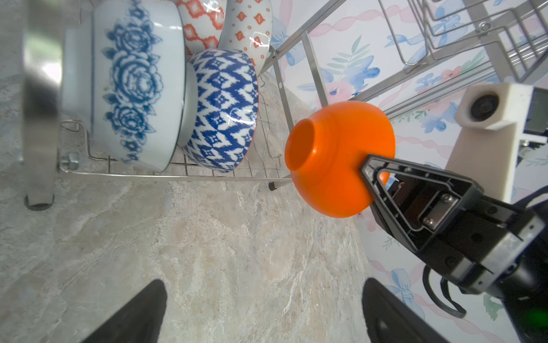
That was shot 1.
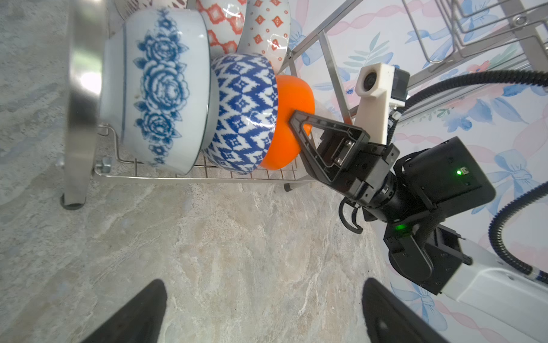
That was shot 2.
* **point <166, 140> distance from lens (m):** 0.125
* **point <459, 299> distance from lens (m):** 0.249
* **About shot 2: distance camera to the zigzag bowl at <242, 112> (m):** 0.164
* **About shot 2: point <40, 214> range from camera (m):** 0.152
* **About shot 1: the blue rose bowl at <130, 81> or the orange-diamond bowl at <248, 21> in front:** blue rose bowl
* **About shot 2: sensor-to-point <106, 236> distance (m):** 0.178
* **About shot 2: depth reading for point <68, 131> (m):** 0.090
